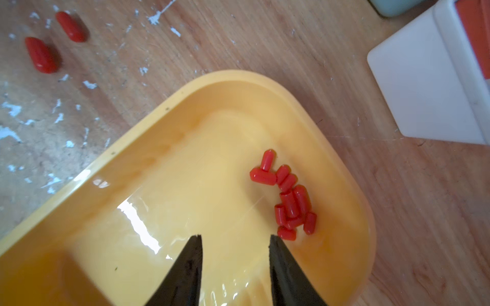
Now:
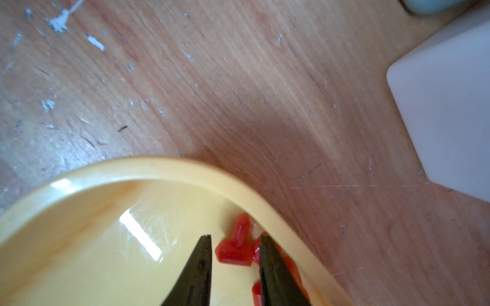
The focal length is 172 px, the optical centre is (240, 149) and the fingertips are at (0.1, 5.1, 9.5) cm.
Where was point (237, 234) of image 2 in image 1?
[266, 162]
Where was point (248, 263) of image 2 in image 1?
[273, 181]
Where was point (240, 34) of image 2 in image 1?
[266, 28]
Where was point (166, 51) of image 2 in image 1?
[218, 38]
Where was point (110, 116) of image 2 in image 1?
[181, 79]
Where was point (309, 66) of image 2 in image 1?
[313, 51]
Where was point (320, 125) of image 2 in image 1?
[321, 91]
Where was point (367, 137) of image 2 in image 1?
[355, 101]
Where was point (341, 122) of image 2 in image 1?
[336, 90]
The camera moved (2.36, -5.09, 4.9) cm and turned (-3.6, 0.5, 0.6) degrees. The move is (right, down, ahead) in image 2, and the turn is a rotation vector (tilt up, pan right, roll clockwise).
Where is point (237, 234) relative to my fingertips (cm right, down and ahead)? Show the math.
In image 1: (266, 162)
Lens distortion: small
With the camera's turn undone = (266, 162) rotated by (3.6, -0.5, -0.6) degrees = (264, 151)
Disparity in y = 151 - 234 = -83 px
Pixels from centre = 151 - 149 = 2 px
Depth = (focal length * move down - pixels from centre * move ahead) / disparity = (172 * (-5.09) - 2 * 4.9) / (-83) = (-875.48 - 9.8) / (-83) = -885.28 / (-83) = 10.7 cm
Right of the camera ≈ -0.1 cm
Down from the camera ≈ 4.9 cm
From the fingertips = (right, down, depth) - fingertips = (-0.1, 4.9, 10.7) - (0.1, 5.1, 9.5) = (-0.2, -0.2, 1.2) cm
Is that point where the fingertips would close? maybe
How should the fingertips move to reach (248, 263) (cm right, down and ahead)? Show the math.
In image 1: (273, 181)
Lens distortion: small
With the camera's turn undone = (273, 181) rotated by (3.6, -0.5, -0.6) degrees = (271, 170)
Disparity in y = 170 - 263 = -93 px
Pixels from centre = 170 - 149 = 21 px
Depth = (focal length * move down - pixels from centre * move ahead) / disparity = (172 * (-5.09) - 21 * 4.9) / (-93) = (-875.48 - 102.9) / (-93) = -978.38 / (-93) = 10.5 cm
Right of the camera ≈ 0.5 cm
Down from the camera ≈ 6.5 cm
From the fingertips = (right, down, depth) - fingertips = (0.5, 6.5, 10.5) - (0.1, 5.1, 9.5) = (0.4, 1.4, 1.0) cm
Is that point where the fingertips would close? maybe
